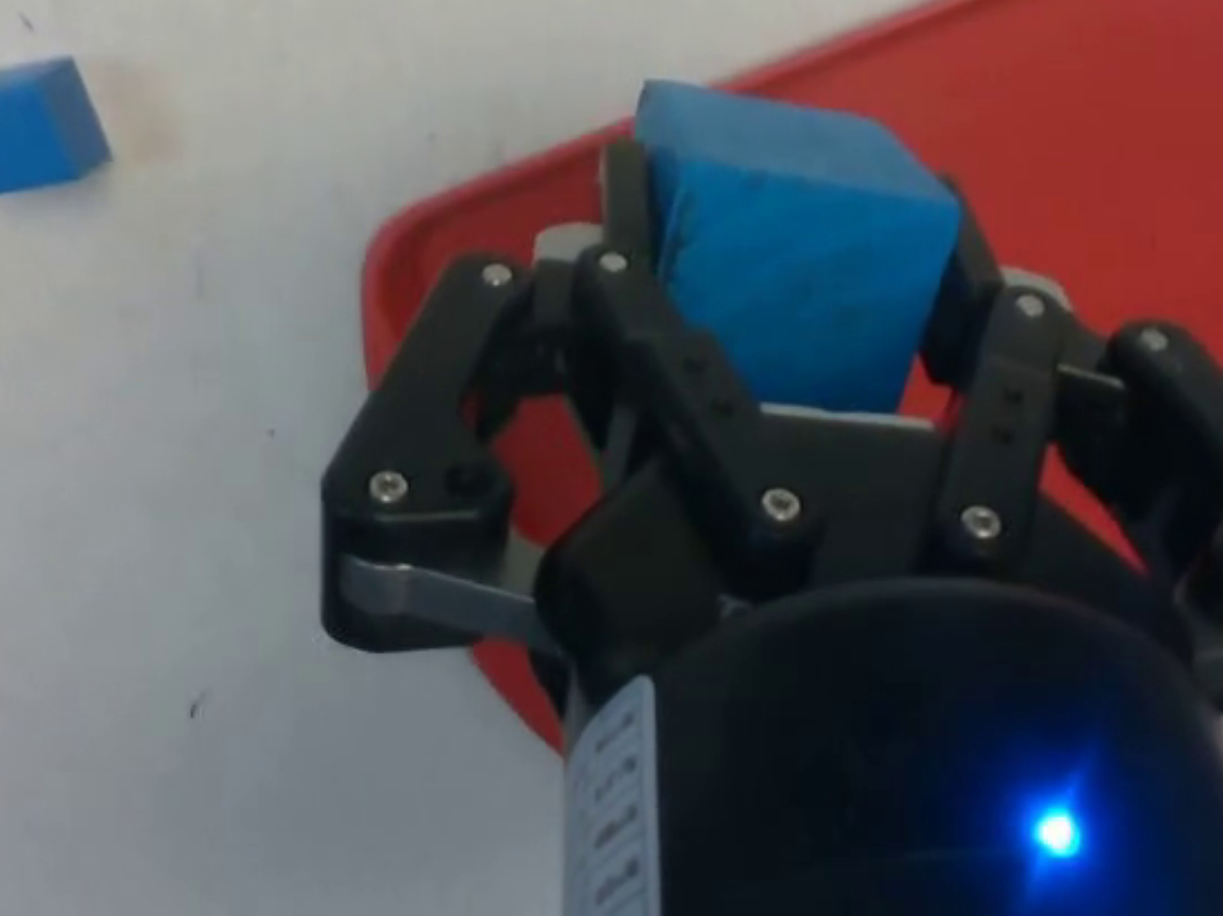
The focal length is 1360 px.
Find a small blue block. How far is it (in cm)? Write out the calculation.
Location: (28, 122)
Edge pixels: (2, 71), (44, 187)
Apparent size = √((44 - 2)² + (187 - 71)²) = 123 px
Physical size ≈ 3.4 cm
Distance from the camera = focal length · physical size / apparent size = 1360 · 3.4 / 123 = 37.6 cm
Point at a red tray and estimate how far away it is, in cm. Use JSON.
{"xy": [1120, 88], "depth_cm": 38.6}
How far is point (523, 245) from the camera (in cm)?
40.9
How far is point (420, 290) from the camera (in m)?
0.415
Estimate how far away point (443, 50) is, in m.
0.384
